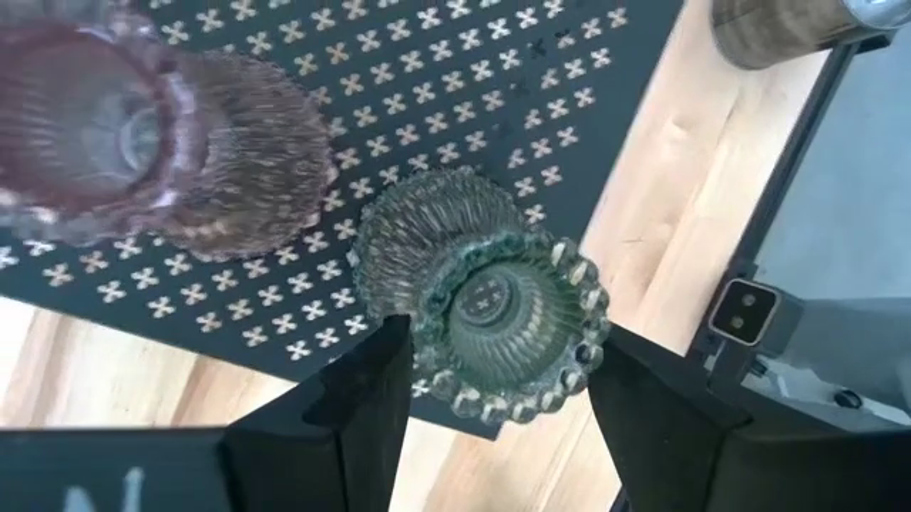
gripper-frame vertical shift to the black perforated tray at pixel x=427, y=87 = up by 6 centimeters
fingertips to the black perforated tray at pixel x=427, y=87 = 10 centimeters
